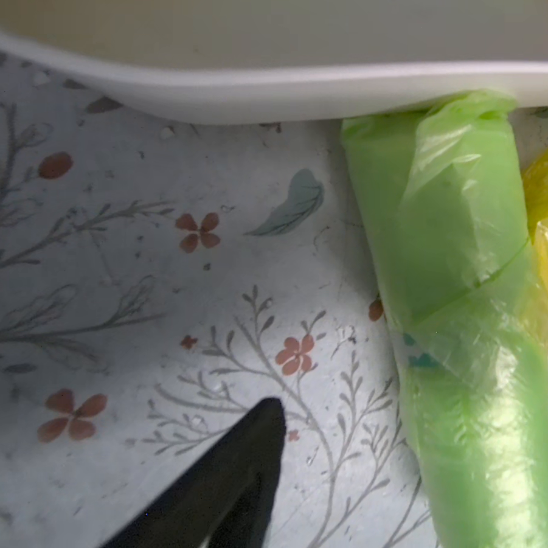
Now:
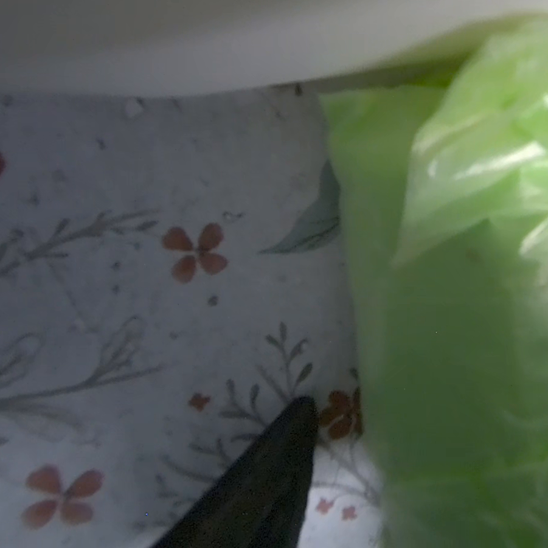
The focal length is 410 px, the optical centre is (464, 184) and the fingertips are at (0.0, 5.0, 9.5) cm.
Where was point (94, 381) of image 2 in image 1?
[111, 323]
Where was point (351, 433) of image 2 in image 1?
[298, 371]
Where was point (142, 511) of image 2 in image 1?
[134, 429]
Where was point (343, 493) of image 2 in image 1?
[291, 419]
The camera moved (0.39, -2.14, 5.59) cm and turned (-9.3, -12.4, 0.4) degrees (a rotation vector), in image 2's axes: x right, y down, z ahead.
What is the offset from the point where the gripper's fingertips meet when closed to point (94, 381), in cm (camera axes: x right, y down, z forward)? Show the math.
Match in image 1: (111, 323)
Lens distortion: small
Without the rotation = (111, 323) rotated by (9.3, 12.4, -0.4) degrees = (253, 240)
Parallax in x = 253 − 94 = 159 px
Pixels from centre = 253 − 464 = -211 px
Depth = (focal length × move right − pixels from centre × move ahead) ÷ parallax = (410 × 0.39 − (-211) × 5.59) ÷ 159 = (159.9 − (-1179.49)) ÷ 159 = 1339.39 ÷ 159 = 8.4 cm
Right of the camera ≈ -7.6 cm
Down from the camera ≈ 3.8 cm
Offset = (right, down, depth) − fingertips = (-7.6, 3.8, 8.4) − (0.0, 5.0, 9.5) = (-7.6, -1.2, -1.1) cm
Between the fingers? no
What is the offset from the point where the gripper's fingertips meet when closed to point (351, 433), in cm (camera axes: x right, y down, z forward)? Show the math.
Match in image 1: (298, 371)
Lens distortion: small
Without the rotation = (298, 371) rotated by (9.3, 12.4, -0.4) degrees = (402, 288)
Parallax in y = 288 − 433 = -145 px
Pixels from centre = 288 − 184 = 104 px
Depth = (focal length × move down − pixels from centre × move ahead) ÷ parallax = (410 × (-2.14) − 104 × 5.59) ÷ (-145) = (-877.4 − 581.36) ÷ (-145) = -1458.76 ÷ (-145) = 10.1 cm
Right of the camera ≈ -2.8 cm
Down from the camera ≈ 5.8 cm
Offset = (right, down, depth) − fingertips = (-2.8, 5.8, 10.1) − (0.0, 5.0, 9.5) = (-2.8, 0.8, 0.6) cm
Between the fingers? maybe
